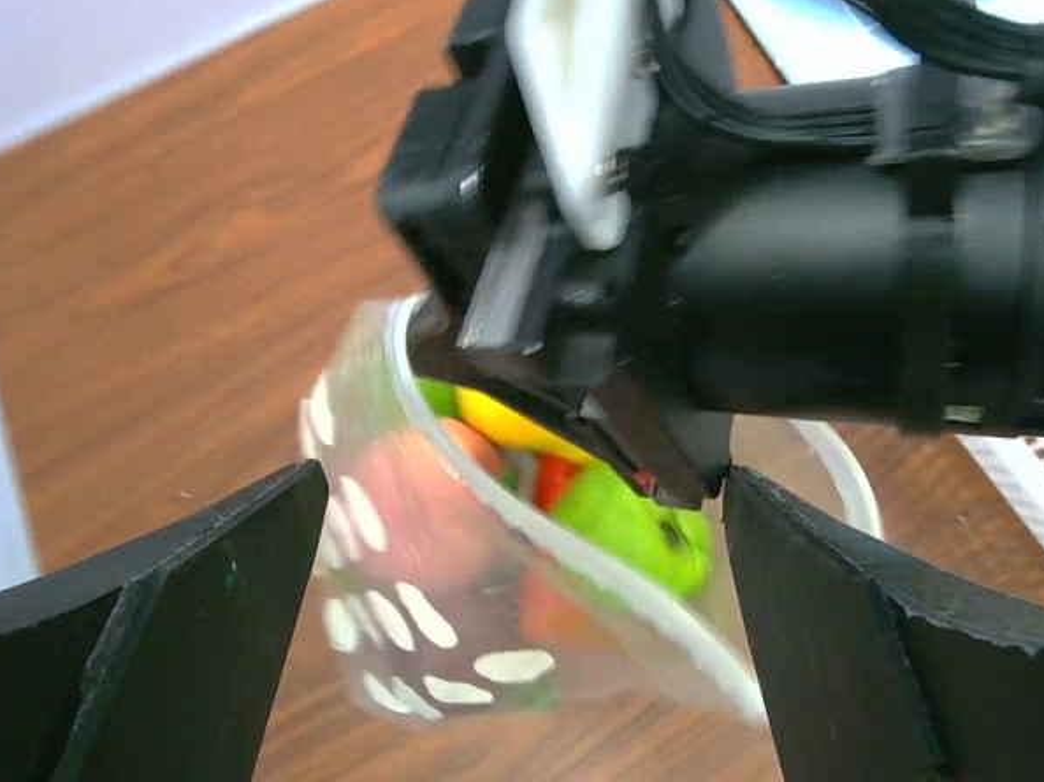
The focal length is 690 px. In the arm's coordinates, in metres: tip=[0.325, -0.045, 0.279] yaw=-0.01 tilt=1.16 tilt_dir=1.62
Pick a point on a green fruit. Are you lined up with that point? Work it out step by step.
Green fruit: at (638, 526)
Where the gripper would land, going straight down: (598, 549)
Gap right in the picture ~ 0.024 m
Gap up in the picture ~ 0.001 m
Picture right, in the arm's axes = (cos(yaw), sin(yaw)) = (cos(-0.01), sin(-0.01)) = (1.000, -0.010)
Picture up, in the arm's axes = (-sin(yaw), cos(yaw)) = (0.010, 1.000)
Move = gap right * picture right + gap up * picture up = 0.024 * (1.000, -0.010) + 0.001 * (0.010, 1.000) = (0.024, 0.001) m
Goal = tip + move = (0.325, -0.045) + (0.024, 0.001) = (0.349, -0.044) m
Distance to move = sqrt(0.024**2 + 0.001**2) = 0.024 m
Lined up (within 0.02 m)? 0.024 >= 0.02, so no
